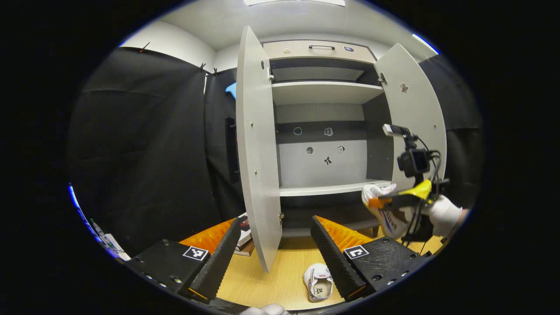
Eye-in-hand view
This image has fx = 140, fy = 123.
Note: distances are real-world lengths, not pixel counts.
point-to-point distance the spot at pixel [256, 99]–the spot at pixel [210, 123] = 34.5 inches
distance from camera to the spot at pixel [202, 90] = 35.2 inches
the spot at pixel [286, 224] camera range = 21.5 inches
